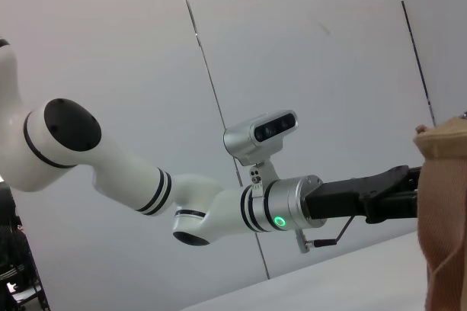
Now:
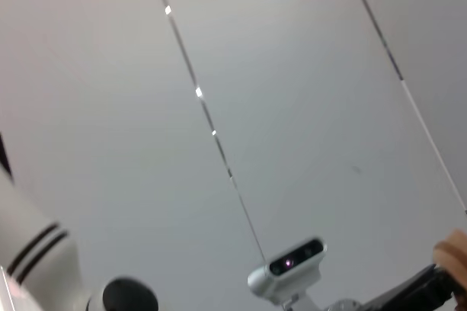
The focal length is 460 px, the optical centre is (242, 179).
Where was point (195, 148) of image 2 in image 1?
out of view
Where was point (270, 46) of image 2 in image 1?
out of view
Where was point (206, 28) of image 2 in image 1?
out of view
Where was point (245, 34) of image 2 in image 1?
out of view
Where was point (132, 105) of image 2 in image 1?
out of view
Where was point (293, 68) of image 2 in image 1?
out of view
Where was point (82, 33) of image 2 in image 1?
out of view
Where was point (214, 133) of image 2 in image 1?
out of view
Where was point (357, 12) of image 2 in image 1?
out of view
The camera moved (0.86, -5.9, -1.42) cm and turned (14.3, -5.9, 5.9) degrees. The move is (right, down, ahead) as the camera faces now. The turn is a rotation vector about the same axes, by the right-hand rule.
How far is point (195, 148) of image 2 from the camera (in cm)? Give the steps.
Match in image 1: out of view, so can't triangulate
Depth: about 96.1 cm
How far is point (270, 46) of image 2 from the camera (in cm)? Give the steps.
Match in image 1: out of view, so can't triangulate
Depth: about 100.6 cm
